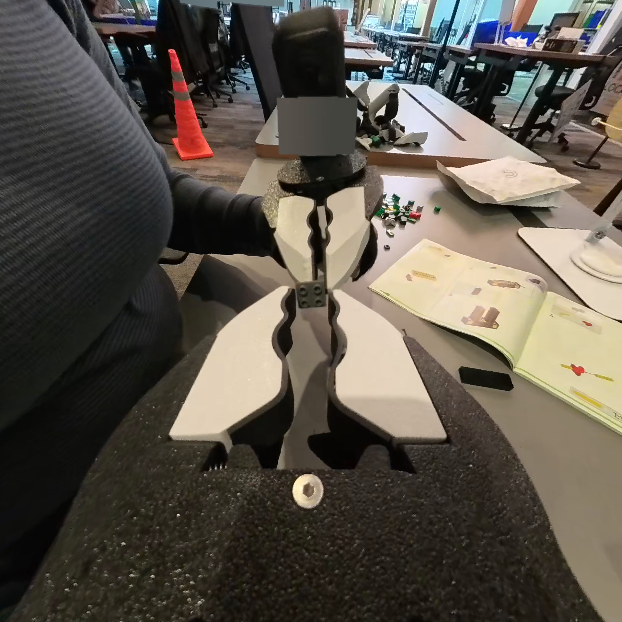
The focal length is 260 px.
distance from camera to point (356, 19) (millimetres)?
4665

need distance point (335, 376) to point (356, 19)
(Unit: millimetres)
7002

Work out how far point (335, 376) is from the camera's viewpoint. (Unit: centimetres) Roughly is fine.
8

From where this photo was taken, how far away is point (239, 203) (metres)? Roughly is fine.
0.31

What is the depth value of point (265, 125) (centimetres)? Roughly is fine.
77

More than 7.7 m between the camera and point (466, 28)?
No

